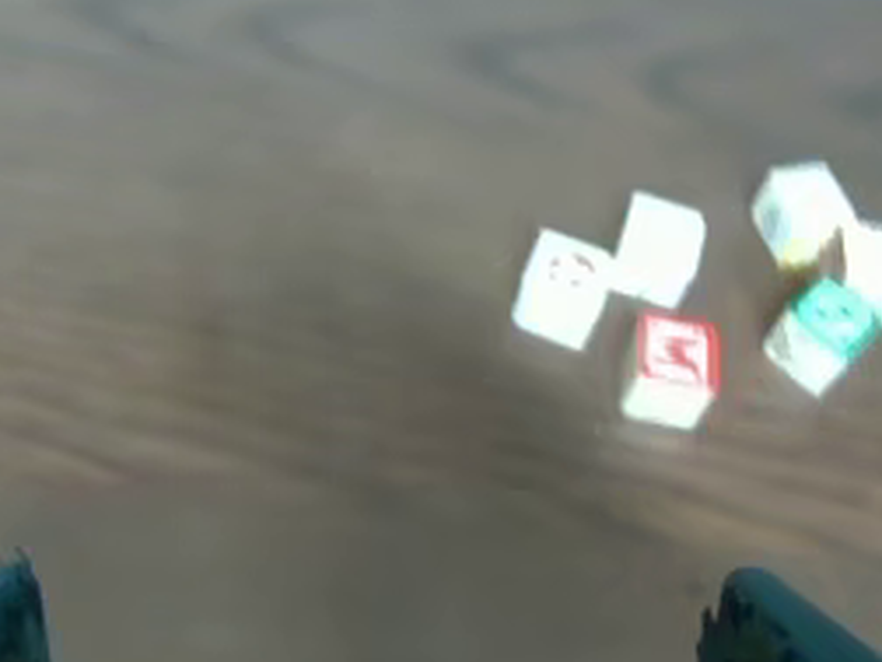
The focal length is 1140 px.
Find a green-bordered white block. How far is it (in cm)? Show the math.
Location: (827, 331)
Endpoints: (784, 372), (859, 297)
Apparent size = sqrt((859 - 784)^2 + (372 - 297)^2) = 106 px
True size ≈ 4.2 cm
Distance from the camera = focal length * true size / apparent size = 1140 * 4.2 / 106 = 45.2 cm
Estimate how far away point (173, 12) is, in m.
0.574
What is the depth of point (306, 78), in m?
0.555
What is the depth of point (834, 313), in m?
0.460
